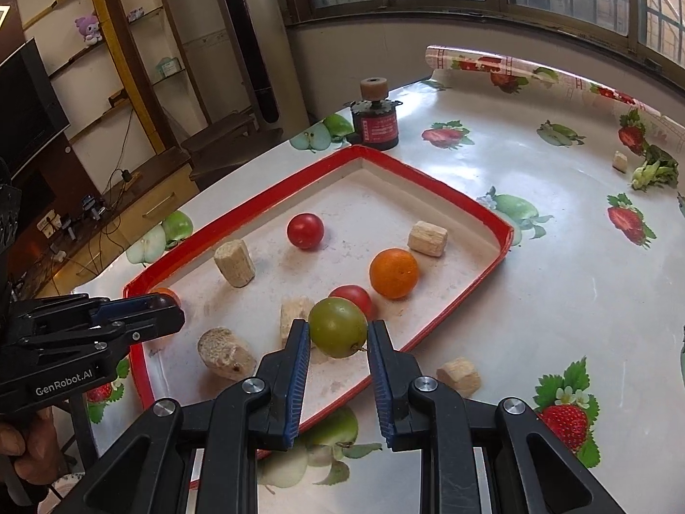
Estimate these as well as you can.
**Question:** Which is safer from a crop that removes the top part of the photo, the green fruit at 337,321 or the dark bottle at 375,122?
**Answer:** the green fruit

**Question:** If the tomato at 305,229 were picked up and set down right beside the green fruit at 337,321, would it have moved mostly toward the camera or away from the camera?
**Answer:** toward the camera

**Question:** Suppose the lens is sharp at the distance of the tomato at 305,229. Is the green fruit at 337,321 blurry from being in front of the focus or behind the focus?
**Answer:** in front of the focus

